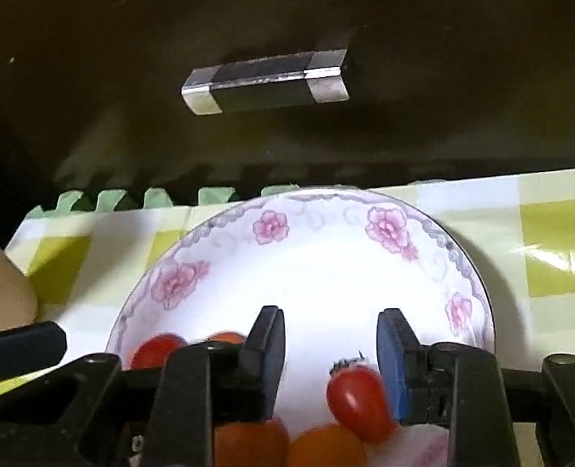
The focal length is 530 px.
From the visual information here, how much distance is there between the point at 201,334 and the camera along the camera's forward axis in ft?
0.911

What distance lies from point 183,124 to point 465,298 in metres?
0.198

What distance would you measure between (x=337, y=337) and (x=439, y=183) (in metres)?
0.106

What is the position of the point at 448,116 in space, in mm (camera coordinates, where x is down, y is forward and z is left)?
(-61, 268, -84)

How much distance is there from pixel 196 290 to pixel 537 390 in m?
0.222

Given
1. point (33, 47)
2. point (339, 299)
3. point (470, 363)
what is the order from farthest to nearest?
point (33, 47), point (339, 299), point (470, 363)

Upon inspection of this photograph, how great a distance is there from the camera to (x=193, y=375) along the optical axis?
0.287ft

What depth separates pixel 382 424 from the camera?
20.3cm

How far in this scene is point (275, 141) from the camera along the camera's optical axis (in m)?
0.314

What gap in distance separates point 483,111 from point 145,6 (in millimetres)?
188

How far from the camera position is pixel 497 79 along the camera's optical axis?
242 mm

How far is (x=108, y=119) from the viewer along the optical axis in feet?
1.106

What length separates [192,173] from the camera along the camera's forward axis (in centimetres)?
35.5

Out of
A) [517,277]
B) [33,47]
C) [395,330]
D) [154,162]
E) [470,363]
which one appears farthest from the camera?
[154,162]

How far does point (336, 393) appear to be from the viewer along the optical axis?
21.3cm

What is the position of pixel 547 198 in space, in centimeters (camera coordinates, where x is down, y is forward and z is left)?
(-1.7, 26.0, -13.7)

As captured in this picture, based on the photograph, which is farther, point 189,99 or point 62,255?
point 62,255

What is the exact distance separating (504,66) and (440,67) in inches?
1.27

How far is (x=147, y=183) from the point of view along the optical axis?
1.235ft

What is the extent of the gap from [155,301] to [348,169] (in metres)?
0.135

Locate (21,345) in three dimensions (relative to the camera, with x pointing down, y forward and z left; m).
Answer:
(0.042, 0.177, 0.098)

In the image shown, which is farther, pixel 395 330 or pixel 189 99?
pixel 189 99

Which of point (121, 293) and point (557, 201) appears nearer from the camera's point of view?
point (557, 201)
